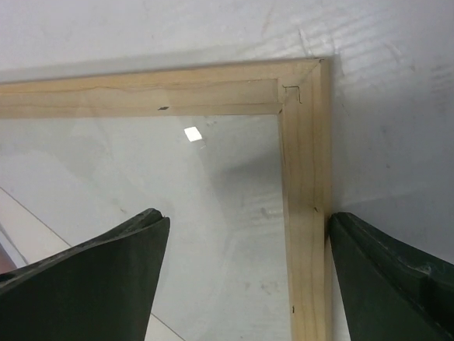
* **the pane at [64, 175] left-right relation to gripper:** left
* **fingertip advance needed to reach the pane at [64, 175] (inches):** 2.3
